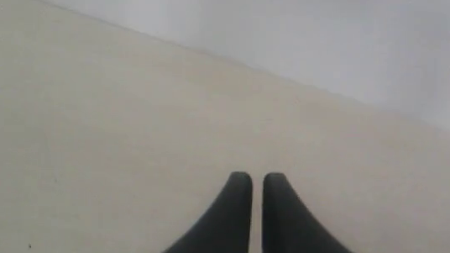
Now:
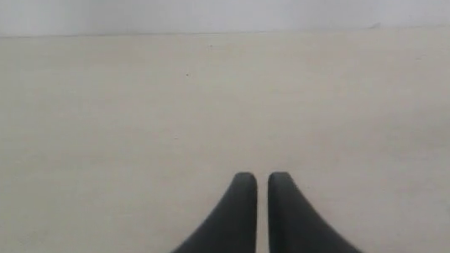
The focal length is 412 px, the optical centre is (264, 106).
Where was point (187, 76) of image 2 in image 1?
[269, 136]
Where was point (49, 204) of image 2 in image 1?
[111, 233]
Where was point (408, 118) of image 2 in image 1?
out of view
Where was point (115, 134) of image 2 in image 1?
[189, 177]
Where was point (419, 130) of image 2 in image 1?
out of view
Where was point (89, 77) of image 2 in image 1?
[180, 108]
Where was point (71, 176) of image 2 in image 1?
[138, 209]
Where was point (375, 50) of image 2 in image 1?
out of view
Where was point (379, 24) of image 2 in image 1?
out of view
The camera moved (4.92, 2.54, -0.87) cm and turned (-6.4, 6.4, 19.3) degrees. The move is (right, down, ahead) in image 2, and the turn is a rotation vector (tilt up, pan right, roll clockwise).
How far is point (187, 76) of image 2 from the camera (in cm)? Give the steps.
In image 1: (269, 136)
Lens distortion: small
Without the rotation = (269, 136) rotated by (6.4, -6.4, -19.3) degrees = (226, 95)
Disparity in x = 226 − 187 = 39 px
Pixels from centre = 226 − 264 = -38 px
Depth = (focal length × move right − pixels from centre × move ahead) ÷ disparity = (412 × 4.92 − (-38) × (-0.87)) ÷ 39 = (2027.04 − 33.06) ÷ 39 = 1993.98 ÷ 39 = 51.1 cm
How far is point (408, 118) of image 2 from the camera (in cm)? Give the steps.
In image 1: out of view, so can't triangulate
Depth by eye ≈ 48.0 cm
